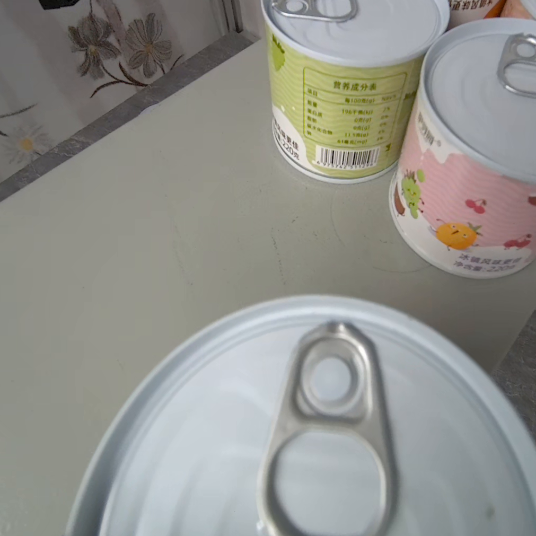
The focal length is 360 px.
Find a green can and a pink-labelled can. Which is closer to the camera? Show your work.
Green can: pixel (356, 12), depth ~ 14.4 cm
Pink-labelled can: pixel (533, 116), depth ~ 12.0 cm
Depths: 12.0 < 14.4
Answer: pink-labelled can
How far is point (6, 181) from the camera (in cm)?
65.6
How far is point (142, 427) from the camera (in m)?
0.07
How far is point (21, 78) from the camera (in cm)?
59.4
